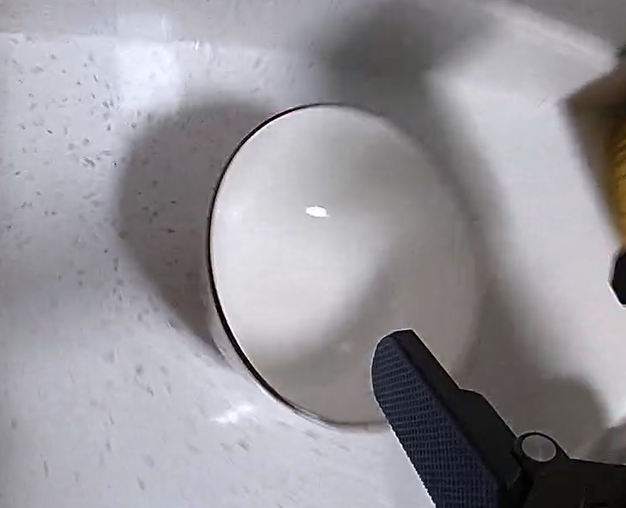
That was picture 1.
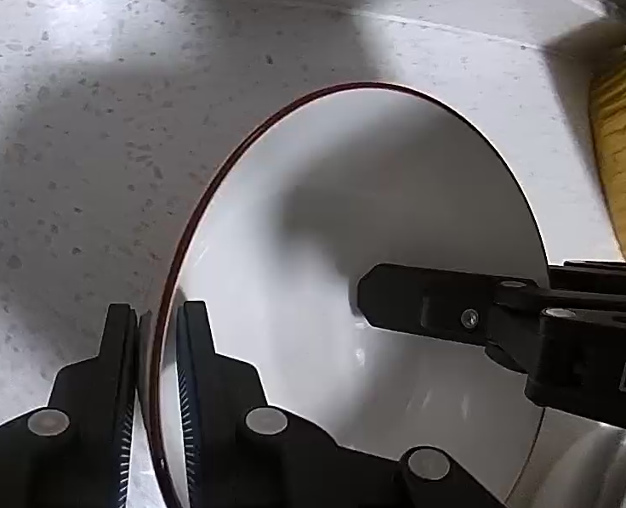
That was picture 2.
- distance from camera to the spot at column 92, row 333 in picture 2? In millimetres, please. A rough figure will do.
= 170
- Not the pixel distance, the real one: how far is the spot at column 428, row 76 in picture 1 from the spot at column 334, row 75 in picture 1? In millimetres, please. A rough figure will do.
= 88
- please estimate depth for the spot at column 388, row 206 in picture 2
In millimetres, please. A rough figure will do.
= 177
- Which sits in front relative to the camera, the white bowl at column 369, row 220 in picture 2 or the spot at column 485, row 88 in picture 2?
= white bowl at column 369, row 220 in picture 2
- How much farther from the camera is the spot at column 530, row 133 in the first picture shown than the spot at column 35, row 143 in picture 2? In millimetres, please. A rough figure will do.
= 253
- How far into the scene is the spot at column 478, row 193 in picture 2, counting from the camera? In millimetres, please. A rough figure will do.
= 166
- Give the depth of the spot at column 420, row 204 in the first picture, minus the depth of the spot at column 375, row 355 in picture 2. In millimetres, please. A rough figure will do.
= 67
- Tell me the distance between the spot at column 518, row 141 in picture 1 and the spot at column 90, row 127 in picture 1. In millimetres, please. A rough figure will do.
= 332
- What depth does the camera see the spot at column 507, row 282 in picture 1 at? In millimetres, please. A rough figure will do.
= 354
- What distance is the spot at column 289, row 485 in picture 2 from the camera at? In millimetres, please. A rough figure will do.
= 68
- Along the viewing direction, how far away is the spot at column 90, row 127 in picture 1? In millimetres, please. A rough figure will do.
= 239
